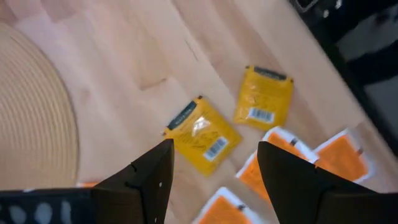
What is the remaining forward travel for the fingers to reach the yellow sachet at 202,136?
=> 115 millimetres more.
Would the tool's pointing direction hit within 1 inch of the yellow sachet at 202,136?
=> no
